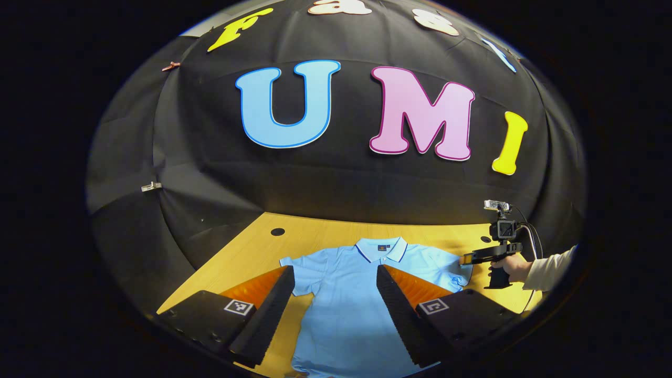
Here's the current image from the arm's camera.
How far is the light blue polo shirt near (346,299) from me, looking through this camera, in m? about 0.309 m
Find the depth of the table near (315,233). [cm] about 58.0 cm
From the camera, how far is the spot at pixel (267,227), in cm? about 59.5 cm
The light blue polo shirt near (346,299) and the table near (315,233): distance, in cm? about 30.8 cm
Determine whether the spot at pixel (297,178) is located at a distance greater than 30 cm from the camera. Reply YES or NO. YES
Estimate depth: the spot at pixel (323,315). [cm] about 26.4 cm
